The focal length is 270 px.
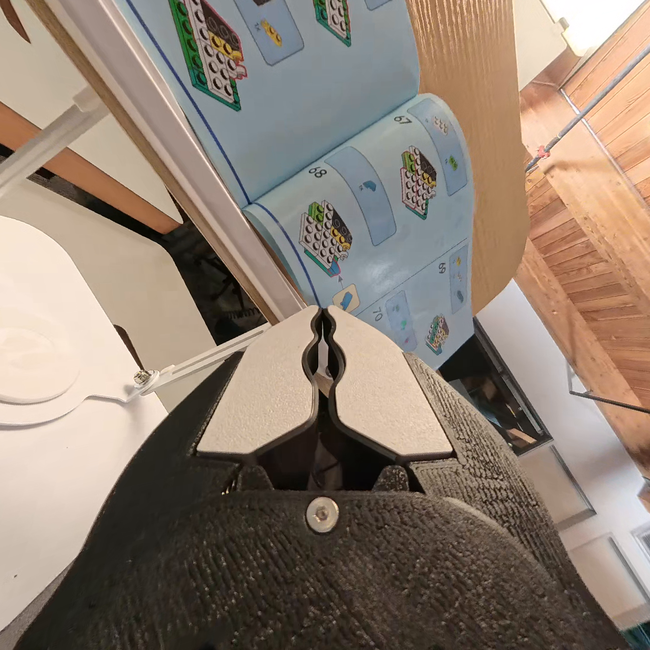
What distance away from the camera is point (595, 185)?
2.224 metres

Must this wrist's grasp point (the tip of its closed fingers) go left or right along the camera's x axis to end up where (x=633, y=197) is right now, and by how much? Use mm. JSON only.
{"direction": "right", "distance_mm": 2463}

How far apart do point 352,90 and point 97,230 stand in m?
0.310

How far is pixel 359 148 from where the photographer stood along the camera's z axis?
141mm

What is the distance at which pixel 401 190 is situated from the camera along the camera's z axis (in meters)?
0.147

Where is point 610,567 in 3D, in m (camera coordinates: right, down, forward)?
(3.379, 2.869, 3.230)

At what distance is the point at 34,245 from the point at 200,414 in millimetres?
255

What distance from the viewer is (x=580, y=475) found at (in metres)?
3.305

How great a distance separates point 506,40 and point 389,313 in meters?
0.189

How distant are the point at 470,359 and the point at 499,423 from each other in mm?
2900

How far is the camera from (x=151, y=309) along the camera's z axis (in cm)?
31.6

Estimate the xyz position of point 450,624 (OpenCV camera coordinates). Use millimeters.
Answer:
(18, 42, 38)

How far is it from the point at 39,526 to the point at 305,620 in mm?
181

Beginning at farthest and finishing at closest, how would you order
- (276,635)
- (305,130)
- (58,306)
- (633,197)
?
(633,197) → (58,306) → (305,130) → (276,635)

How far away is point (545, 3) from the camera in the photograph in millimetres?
355

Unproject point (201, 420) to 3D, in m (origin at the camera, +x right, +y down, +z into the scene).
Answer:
(-0.033, 0.025, 0.072)

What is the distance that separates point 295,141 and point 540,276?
4237mm

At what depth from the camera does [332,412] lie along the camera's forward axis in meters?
0.075

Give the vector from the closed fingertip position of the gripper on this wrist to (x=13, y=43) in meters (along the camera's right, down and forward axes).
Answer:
(-0.292, -0.257, 0.112)

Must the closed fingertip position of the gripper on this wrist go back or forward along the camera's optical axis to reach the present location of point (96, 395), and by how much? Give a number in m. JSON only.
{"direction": "forward", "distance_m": 0.052}

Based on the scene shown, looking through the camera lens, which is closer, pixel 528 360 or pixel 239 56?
pixel 239 56

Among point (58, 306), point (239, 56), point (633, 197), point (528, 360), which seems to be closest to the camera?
point (239, 56)

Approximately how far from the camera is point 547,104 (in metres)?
2.273

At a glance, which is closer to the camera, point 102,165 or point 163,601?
point 163,601

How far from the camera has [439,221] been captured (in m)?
0.167

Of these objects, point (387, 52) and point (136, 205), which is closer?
point (387, 52)

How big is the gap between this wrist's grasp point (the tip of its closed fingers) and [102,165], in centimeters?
31.9
